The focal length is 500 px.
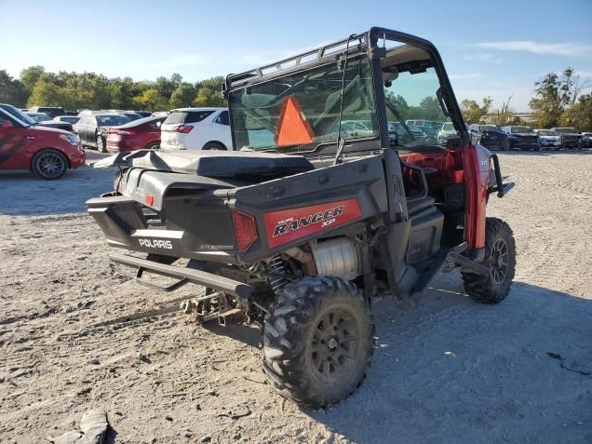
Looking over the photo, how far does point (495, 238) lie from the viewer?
481cm

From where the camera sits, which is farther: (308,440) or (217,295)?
(217,295)

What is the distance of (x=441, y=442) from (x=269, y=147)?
272 centimetres

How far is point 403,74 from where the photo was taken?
13.8ft

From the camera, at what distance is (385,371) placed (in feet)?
11.8

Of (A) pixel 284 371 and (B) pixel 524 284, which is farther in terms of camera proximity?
(B) pixel 524 284

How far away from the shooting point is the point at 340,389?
3.15m

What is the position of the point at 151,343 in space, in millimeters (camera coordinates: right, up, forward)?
(-1143, -963, 3921)

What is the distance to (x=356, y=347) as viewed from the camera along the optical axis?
130 inches

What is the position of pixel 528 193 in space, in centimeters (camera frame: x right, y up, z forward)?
(552, 69, 1181)

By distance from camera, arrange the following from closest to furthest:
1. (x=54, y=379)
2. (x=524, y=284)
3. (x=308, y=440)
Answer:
(x=308, y=440), (x=54, y=379), (x=524, y=284)

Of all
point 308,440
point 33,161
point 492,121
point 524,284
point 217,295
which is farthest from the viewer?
point 492,121

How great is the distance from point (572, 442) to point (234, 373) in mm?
2153

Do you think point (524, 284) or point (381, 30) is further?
point (524, 284)

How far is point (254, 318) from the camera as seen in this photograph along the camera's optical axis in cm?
349

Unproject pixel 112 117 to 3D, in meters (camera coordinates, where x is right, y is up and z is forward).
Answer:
(-7.32, 4.15, 19.75)

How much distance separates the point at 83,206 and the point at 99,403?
6.65 metres

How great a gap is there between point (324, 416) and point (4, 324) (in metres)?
2.84

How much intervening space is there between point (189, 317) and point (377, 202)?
6.78ft

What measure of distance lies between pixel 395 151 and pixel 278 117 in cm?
116

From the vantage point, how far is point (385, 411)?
311cm

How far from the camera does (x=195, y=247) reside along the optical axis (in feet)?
9.92

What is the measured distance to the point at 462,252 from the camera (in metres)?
4.43
